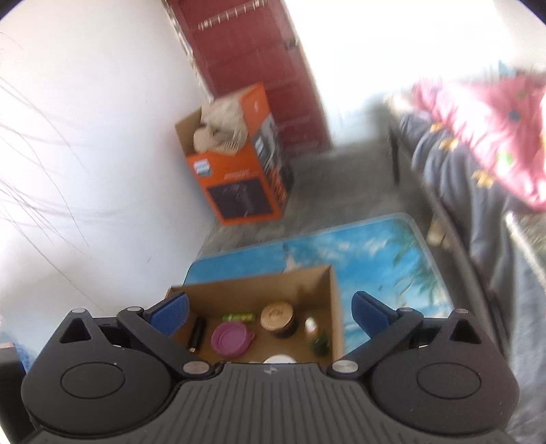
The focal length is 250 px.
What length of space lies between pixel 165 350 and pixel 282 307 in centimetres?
37.2

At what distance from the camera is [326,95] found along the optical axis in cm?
163.3

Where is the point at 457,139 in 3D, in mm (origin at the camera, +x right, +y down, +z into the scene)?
(543, -273, 560)

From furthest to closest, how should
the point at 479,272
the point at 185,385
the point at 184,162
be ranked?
the point at 184,162 > the point at 479,272 > the point at 185,385

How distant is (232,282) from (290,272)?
10.2 centimetres

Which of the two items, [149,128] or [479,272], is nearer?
[479,272]

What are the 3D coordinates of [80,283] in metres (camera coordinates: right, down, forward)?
(-0.698, 0.184, 0.731)

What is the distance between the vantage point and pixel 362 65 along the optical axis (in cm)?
142.1

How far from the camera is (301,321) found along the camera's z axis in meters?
0.431

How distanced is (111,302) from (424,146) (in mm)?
1237

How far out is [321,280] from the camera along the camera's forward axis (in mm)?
389

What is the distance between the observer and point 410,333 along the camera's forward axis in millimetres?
69

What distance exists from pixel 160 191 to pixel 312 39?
140.9 cm

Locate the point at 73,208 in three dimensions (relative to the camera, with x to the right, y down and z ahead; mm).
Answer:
(-739, -95, 742)

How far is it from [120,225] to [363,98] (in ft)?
5.705

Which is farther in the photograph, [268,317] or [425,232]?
[425,232]

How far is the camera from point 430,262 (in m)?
0.421

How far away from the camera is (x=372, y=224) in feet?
1.812

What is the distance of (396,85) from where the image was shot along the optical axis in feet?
4.754

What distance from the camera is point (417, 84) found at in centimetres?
72.6

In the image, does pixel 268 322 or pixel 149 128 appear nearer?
pixel 268 322

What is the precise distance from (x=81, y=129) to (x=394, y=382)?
3.831ft

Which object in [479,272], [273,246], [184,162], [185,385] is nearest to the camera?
[185,385]
